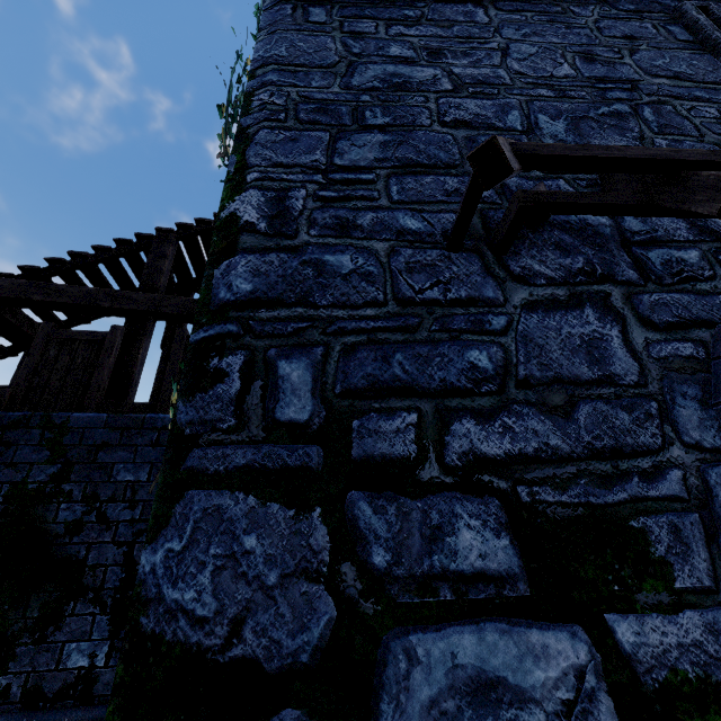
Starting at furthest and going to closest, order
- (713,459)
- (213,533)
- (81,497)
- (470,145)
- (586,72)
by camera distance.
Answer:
(586,72) > (81,497) > (470,145) > (713,459) > (213,533)

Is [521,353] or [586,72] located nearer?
[521,353]

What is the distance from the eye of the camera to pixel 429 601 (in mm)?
1635

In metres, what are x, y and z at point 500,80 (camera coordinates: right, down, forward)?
(1.51, -3.01, 3.87)

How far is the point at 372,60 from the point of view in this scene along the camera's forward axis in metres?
3.94

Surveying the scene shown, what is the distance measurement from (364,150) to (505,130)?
55.6 inches

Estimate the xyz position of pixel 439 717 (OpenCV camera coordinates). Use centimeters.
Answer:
(32, 144, 145)

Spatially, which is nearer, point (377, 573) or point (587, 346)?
point (377, 573)

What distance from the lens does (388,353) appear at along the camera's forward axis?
2227 mm

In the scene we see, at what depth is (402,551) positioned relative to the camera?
172 centimetres

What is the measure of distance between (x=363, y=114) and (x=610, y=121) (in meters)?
2.47

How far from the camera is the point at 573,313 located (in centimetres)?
245

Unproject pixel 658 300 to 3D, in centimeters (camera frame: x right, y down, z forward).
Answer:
(210, -42, 254)

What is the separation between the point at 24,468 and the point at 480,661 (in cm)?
442

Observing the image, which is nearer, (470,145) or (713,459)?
(713,459)

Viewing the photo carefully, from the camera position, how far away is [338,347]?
2.23m

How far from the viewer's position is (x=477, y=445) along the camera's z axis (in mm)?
1983

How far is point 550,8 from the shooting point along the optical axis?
4844 mm

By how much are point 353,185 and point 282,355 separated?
1651mm

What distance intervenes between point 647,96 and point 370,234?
3748 millimetres

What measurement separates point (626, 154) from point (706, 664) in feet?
8.36

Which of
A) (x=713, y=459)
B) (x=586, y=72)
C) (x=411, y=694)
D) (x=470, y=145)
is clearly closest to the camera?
(x=411, y=694)

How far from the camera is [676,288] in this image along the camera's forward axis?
2.60m
